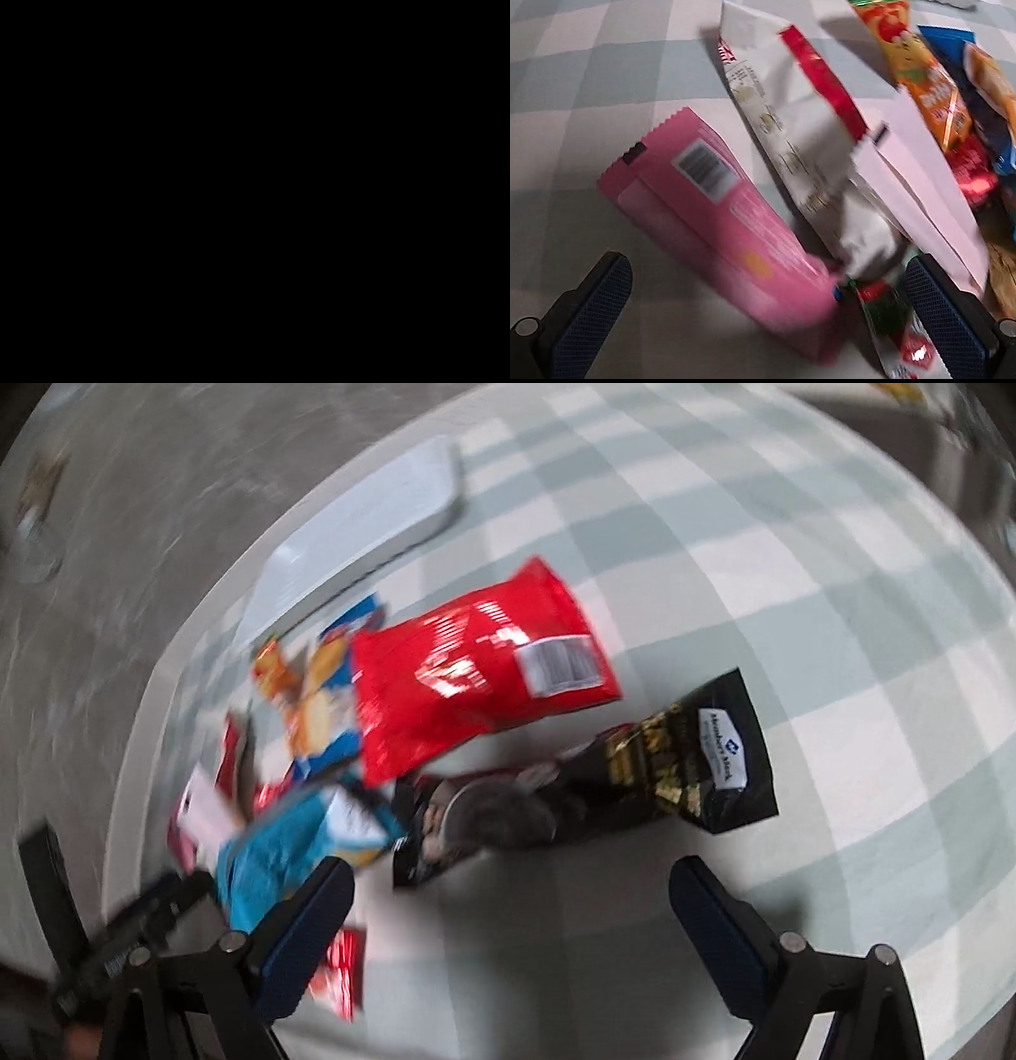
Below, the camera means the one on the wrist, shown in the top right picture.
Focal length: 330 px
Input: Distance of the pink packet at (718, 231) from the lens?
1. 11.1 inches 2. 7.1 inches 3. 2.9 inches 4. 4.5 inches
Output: 4. 4.5 inches
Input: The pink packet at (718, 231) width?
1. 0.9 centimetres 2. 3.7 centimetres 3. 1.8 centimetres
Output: 2. 3.7 centimetres
